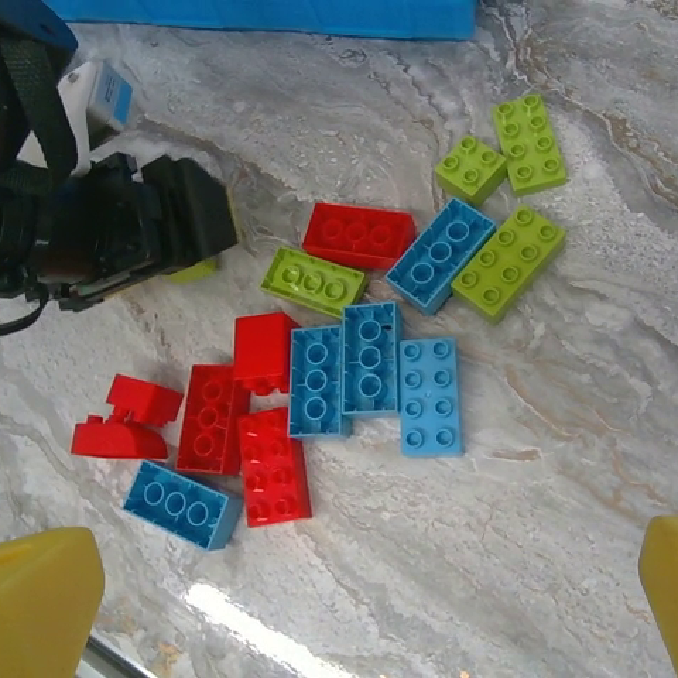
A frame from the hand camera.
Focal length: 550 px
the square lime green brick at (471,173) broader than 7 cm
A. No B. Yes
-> A. No
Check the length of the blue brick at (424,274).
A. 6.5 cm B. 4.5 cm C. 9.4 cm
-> A. 6.5 cm
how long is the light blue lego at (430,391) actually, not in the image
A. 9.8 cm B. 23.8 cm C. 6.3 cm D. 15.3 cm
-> C. 6.3 cm
